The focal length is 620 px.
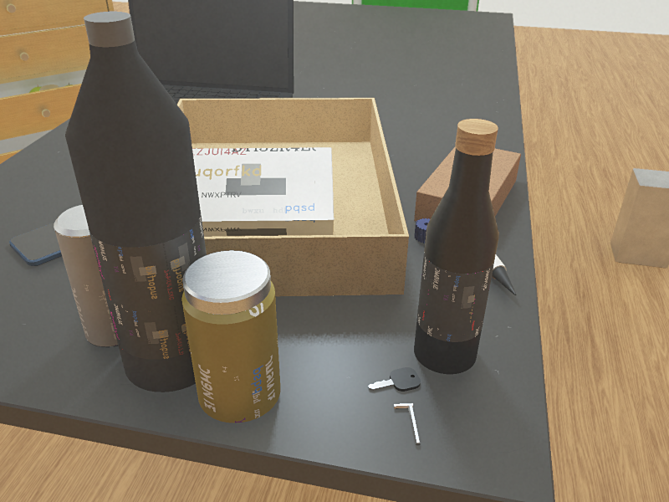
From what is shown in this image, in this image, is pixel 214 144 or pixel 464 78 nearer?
pixel 214 144

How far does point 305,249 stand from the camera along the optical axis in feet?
2.076

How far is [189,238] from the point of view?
19.13 inches

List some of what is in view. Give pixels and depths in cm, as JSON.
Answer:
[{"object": "bottle", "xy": [137, 202], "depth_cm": 44.3}, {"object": "box", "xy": [265, 191], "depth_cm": 69.5}, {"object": "laptop", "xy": [217, 47], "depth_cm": 114.1}]

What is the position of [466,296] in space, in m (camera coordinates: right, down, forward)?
(0.111, 0.038, 0.520)

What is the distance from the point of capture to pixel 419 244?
0.752m

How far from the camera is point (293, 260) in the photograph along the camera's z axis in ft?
2.099

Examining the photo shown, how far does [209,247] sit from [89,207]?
0.181 meters

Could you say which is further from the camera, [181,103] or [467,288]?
[181,103]

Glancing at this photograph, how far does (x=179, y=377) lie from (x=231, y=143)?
1.729 feet

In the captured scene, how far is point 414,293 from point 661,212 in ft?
5.319

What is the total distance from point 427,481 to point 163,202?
29.1cm

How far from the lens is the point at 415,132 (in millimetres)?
1037

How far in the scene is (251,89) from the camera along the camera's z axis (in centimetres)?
116.7

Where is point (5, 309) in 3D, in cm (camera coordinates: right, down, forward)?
(-34.3, 6.2, 64.3)

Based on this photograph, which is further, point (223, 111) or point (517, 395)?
point (223, 111)

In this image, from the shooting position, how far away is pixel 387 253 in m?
0.639

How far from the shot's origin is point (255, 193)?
69.3 centimetres
